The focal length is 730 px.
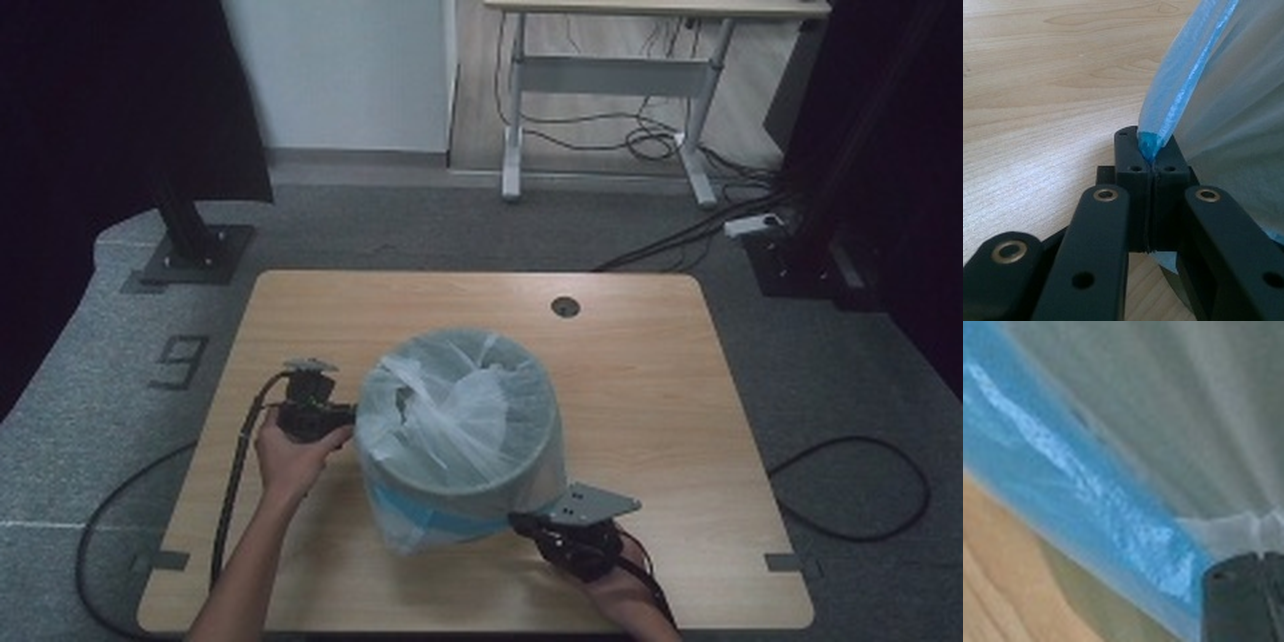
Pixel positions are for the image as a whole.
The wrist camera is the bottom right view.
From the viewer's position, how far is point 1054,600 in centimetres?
17.9

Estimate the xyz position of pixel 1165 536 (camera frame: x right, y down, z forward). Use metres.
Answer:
(0.007, 0.010, 0.125)

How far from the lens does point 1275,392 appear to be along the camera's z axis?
0.110 metres

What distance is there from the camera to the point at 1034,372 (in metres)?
0.128

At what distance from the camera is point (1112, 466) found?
129 millimetres

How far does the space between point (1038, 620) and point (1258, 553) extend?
72mm

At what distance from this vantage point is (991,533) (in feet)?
0.655

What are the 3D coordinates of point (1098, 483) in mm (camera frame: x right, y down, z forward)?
(-4, 1, 129)

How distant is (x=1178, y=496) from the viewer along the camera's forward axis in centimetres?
12.8

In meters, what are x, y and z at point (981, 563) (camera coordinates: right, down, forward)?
(-0.036, 0.022, 0.192)

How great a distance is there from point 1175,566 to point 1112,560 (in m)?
0.012

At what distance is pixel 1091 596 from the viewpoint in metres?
0.174

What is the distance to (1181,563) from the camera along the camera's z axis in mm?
122

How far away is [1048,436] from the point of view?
0.424 ft
